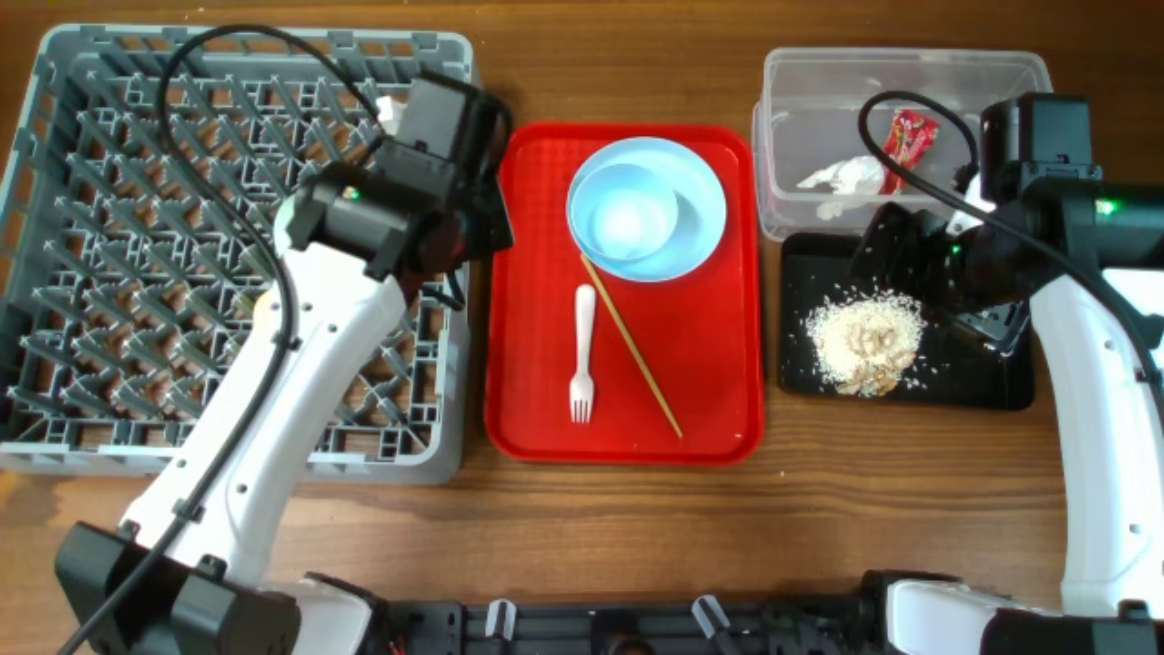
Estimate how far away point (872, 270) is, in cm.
65.2
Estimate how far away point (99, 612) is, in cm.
40.2
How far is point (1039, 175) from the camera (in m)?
0.512
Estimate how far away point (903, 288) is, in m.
0.625
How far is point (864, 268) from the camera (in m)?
0.652
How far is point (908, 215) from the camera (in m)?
0.652
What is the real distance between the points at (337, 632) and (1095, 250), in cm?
56.5
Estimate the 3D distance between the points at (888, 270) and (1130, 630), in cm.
30.9
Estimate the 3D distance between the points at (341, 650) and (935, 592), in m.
0.460
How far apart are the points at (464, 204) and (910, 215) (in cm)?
34.6
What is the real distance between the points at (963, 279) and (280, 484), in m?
0.462
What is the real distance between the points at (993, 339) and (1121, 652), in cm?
29.2
